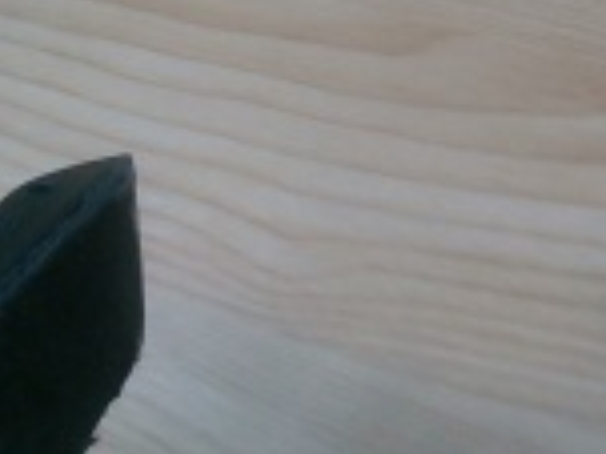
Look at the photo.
From where the picture was taken, the surface at (106, 311) is about 89 mm away.
From where the picture was taken, the surface at (294, 102) is about 181 mm away.
From where the picture was taken, the surface at (218, 423) is about 138 mm away.
From where the picture was taken, the surface at (435, 395) is about 138 mm away.
From where the picture was taken, the surface at (262, 50) is about 192 mm away.
